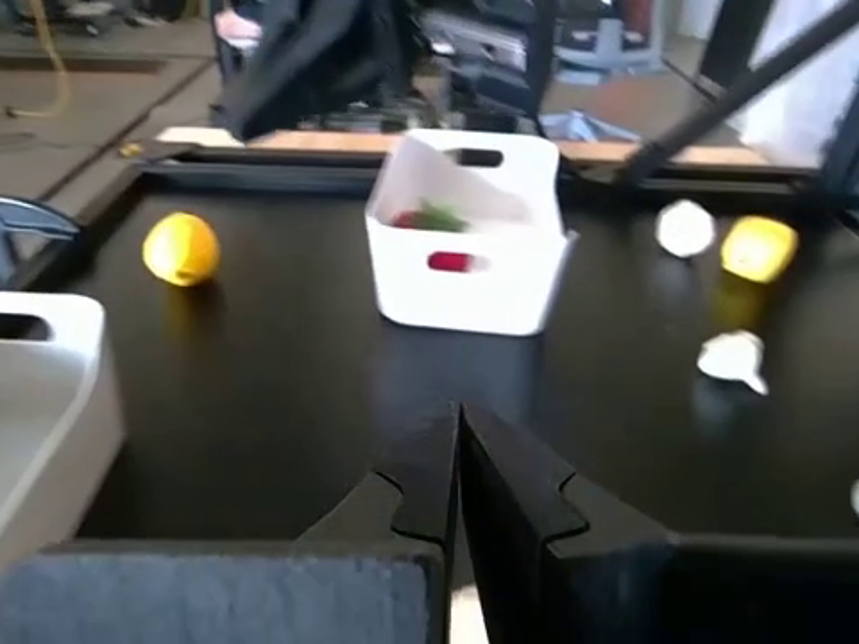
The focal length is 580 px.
**For a two-finger grasp, how wide is the yellow lemon near <179, 247> in mm? Digits only.**
55

**In this picture, how far from the camera is the yellow lemon near <179, 247> in mm? Digits only.**
438

